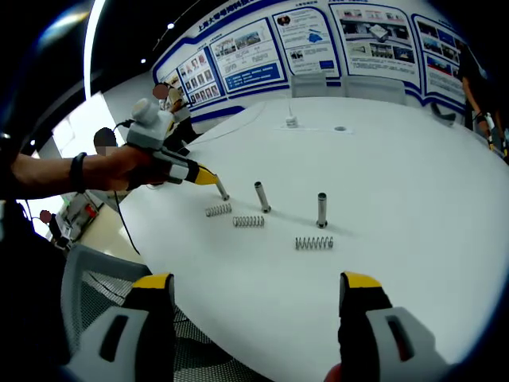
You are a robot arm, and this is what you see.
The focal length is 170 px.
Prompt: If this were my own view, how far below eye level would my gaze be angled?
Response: 37°

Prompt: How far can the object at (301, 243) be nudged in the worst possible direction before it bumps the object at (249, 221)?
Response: 62mm

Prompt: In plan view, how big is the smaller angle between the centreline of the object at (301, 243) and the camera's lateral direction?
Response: 13°

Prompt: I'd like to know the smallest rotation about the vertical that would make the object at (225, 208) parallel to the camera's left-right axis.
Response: 2°

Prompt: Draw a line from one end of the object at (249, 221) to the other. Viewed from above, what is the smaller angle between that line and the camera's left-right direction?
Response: 11°

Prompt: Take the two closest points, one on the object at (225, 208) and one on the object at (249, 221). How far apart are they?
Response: 29mm

